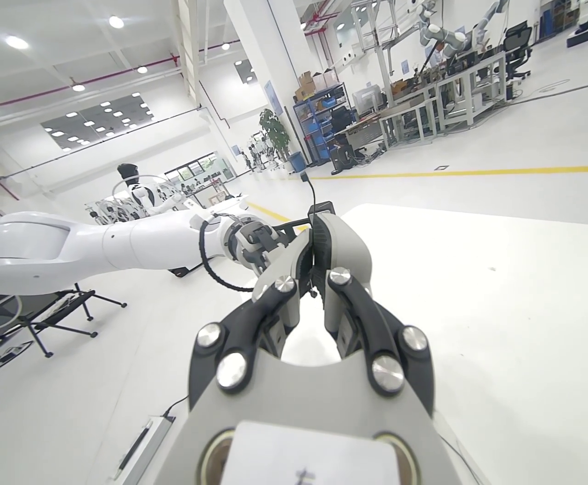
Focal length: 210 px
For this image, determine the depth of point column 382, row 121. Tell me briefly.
Approximately 12.9 feet.

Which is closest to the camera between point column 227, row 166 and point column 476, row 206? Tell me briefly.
Point column 476, row 206 is nearer the lens.

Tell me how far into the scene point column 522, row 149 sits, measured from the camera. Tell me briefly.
Roughly 6.7 feet.

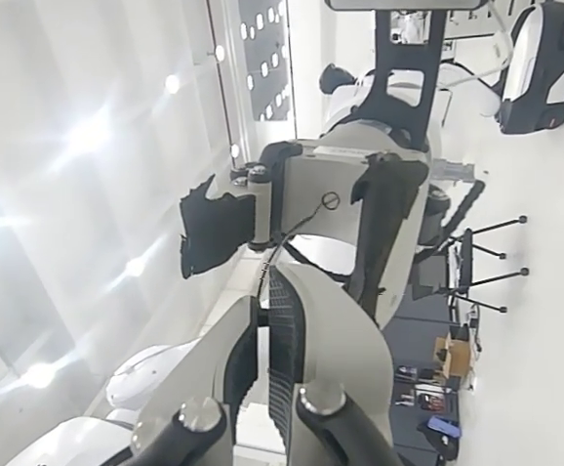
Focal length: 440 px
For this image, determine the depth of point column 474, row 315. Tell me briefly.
Approximately 14.4 feet.

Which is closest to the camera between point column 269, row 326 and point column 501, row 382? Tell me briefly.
Point column 269, row 326 is nearer the lens.

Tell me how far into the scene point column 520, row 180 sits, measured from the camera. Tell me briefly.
Roughly 11.7 feet.

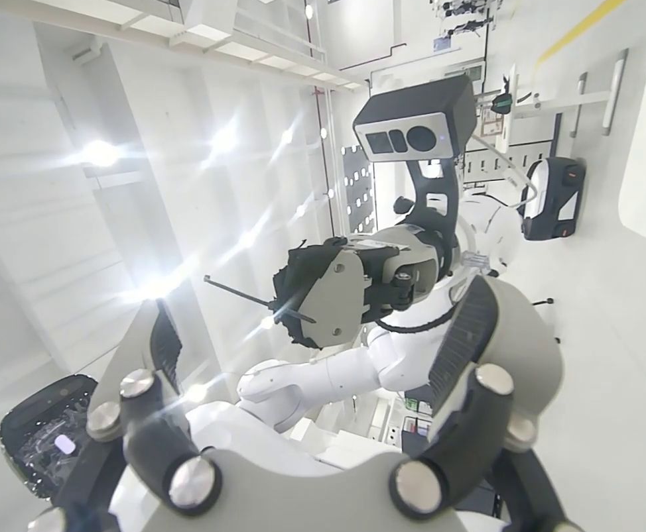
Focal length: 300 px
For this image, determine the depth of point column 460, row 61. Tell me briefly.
Approximately 20.5 feet.

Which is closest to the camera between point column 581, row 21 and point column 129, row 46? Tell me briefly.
Point column 581, row 21 is nearer the lens.

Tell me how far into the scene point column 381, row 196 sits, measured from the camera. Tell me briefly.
Roughly 25.5 feet.

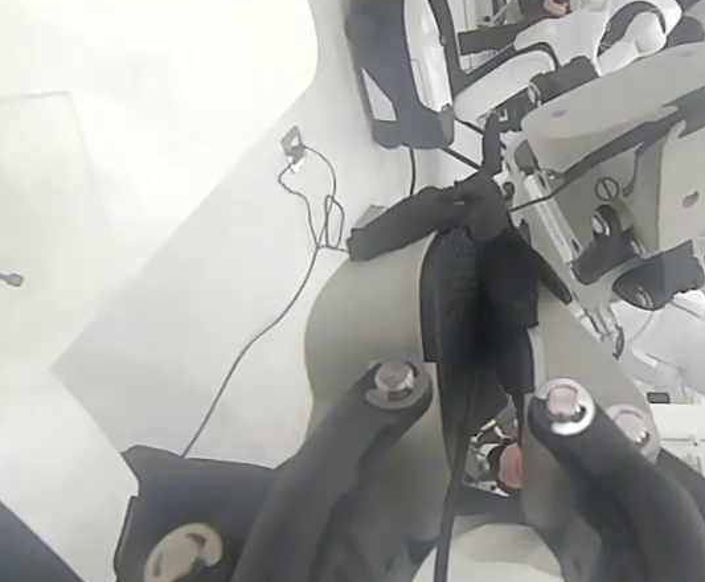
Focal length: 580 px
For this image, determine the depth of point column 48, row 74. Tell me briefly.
Approximately 1.1 feet.

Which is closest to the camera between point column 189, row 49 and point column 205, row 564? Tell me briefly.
Point column 205, row 564 is nearer the lens.

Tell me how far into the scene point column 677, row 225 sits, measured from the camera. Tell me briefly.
Roughly 0.5 feet.

